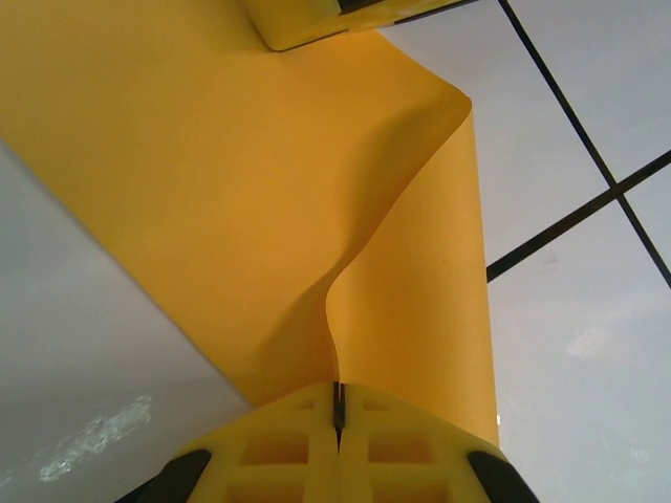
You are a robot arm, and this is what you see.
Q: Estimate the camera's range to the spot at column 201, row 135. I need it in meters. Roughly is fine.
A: 0.10 meters
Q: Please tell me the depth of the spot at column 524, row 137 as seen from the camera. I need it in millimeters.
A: 133 millimeters
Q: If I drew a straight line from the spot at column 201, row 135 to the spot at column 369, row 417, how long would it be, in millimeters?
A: 77 millimeters
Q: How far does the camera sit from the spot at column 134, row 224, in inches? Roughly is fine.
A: 4 inches
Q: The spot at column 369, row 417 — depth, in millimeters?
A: 75 millimeters
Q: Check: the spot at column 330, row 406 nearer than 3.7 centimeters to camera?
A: No
